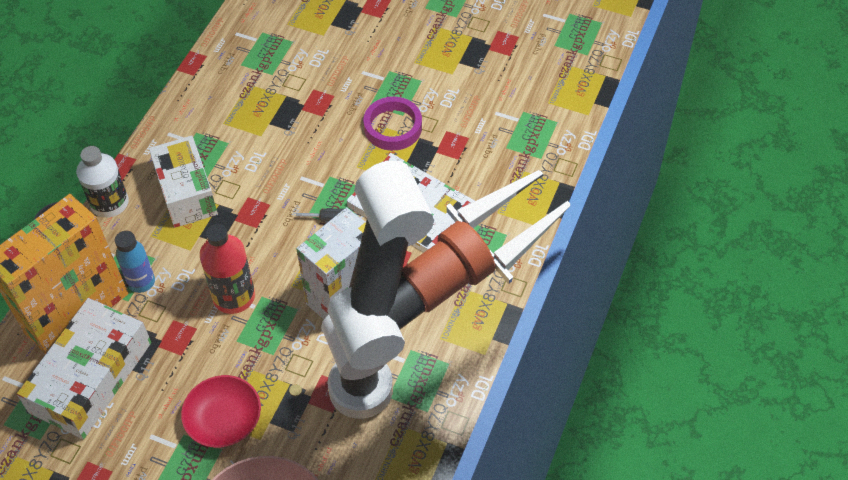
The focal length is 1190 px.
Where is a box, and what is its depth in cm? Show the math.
Position in the image: (85, 368)
Edges: (46, 421), (122, 313)
Span in the image = sqrt((122 - 46)^2 + (421 - 313)^2) = 132 px
Actual span ≈ 18.5 cm
Distance = focal length * actual span / span in the image = 1190 * 18.5 / 132 = 166.8 cm
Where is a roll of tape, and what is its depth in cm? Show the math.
Position in the image: (390, 140)
Edges: (364, 124), (421, 124)
Span in the image = 421 - 364 = 57 px
Actual span ≈ 9.5 cm
Distance = focal length * actual span / span in the image = 1190 * 9.5 / 57 = 198.3 cm
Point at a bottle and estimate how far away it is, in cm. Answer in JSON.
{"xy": [134, 262], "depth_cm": 177.4}
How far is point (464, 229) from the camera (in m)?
1.447
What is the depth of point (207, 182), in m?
1.874
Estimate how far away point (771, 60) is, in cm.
331.0
